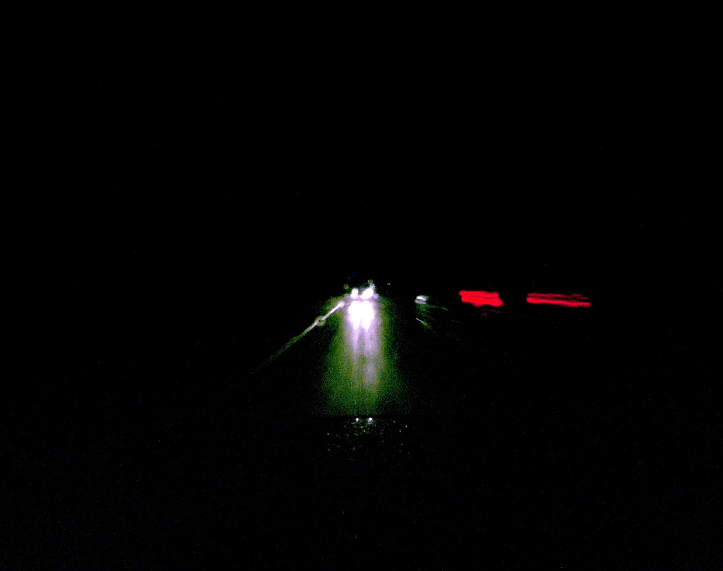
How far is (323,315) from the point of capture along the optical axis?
13.6 meters

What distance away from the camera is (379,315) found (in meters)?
14.6

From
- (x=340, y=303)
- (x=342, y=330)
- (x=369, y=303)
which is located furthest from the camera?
(x=369, y=303)

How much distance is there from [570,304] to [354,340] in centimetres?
542

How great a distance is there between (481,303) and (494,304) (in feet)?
1.67

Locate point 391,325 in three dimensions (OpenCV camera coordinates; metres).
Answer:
(1.19, 1.56, 10.64)

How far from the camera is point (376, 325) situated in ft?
36.0

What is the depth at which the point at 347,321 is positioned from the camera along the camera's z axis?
40.8 feet

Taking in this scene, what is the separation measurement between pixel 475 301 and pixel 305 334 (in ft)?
18.9

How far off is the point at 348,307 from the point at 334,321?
30.0 ft

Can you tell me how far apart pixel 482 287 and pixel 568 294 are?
1.44m

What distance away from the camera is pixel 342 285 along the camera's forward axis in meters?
76.7

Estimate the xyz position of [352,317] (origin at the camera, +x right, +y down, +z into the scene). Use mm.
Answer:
(-600, 1602, 14077)

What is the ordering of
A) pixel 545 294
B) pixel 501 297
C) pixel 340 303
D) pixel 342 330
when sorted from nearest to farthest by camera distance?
pixel 545 294 → pixel 501 297 → pixel 342 330 → pixel 340 303

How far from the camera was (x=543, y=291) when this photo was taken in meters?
4.02

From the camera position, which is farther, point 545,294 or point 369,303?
point 369,303

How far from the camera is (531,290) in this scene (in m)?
4.04

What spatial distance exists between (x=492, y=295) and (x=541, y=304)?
36.1 inches

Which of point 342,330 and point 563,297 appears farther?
point 342,330

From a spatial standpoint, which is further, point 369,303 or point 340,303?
point 369,303

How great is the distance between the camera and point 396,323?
1105cm

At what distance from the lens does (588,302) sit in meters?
4.08

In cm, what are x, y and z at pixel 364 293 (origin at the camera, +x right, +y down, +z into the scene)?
(19, 59, 3180)
